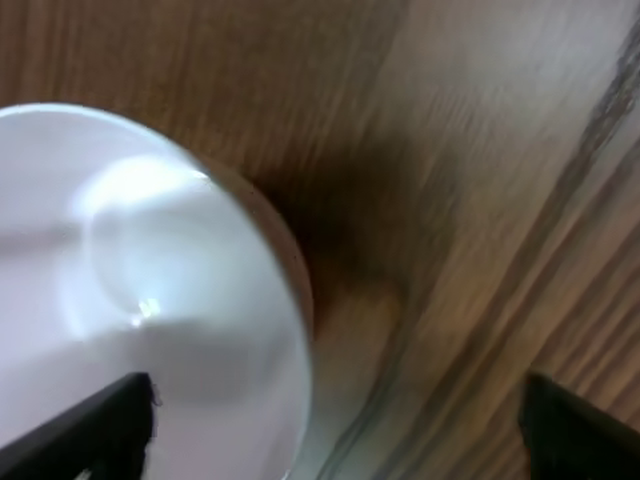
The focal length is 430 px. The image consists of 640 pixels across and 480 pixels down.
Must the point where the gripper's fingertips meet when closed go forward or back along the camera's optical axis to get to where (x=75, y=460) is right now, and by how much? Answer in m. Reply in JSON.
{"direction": "back", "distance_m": 0.025}

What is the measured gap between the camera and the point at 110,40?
0.475 feet

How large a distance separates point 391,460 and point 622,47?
14.8 cm

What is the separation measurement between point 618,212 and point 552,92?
0.04 meters

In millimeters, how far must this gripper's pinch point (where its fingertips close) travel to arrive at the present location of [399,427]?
67

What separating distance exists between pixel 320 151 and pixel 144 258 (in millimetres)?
75

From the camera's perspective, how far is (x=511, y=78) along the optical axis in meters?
0.12

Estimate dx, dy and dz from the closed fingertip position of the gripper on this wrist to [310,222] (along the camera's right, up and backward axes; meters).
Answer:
(-0.007, 0.040, -0.047)

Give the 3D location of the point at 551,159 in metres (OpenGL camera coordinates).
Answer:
(0.067, 0.023, -0.122)

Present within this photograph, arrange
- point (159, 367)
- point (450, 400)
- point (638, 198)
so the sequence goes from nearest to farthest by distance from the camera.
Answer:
point (638, 198), point (450, 400), point (159, 367)

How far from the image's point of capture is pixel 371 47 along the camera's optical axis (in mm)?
127

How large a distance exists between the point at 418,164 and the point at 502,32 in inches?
1.69

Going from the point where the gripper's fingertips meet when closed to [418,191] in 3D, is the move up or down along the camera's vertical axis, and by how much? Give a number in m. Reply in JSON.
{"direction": "up", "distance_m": 0.049}

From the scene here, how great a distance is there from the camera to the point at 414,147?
0.427 ft

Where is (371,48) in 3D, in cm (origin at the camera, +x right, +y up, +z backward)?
(1.5, 5.7, -12.7)

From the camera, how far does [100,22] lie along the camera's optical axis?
0.14 metres

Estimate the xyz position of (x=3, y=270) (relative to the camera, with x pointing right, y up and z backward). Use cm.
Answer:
(-9.9, -0.9, -14.0)

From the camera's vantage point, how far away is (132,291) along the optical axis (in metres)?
0.16

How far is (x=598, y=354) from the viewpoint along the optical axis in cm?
13.0

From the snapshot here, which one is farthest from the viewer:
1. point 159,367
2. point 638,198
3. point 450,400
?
point 159,367

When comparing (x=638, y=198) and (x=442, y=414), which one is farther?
(x=442, y=414)

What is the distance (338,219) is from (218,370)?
72mm

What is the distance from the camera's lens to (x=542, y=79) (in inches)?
4.67

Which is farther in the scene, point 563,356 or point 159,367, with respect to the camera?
point 159,367

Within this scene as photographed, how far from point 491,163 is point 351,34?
0.06m

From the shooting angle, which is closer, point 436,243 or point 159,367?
point 436,243

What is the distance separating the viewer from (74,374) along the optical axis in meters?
0.15
